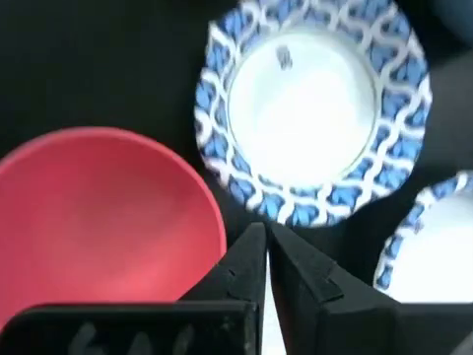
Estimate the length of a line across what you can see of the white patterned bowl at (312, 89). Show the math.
Actual span ≈ 18.0 cm
Opposite edges: (195, 113), (427, 113)
Span in the image = 427 - 195 = 232 px
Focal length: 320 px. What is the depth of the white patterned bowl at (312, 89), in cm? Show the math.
Depth = focal length · actual span / span in the image = 320 · 18.0 / 232 = 24.8 cm
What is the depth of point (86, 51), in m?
0.237
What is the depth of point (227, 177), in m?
0.237
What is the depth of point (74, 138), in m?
0.199
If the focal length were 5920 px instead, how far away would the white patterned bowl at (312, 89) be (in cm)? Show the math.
Depth = focal length · actual span / span in the image = 5920 · 18.0 / 232 = 459.3 cm
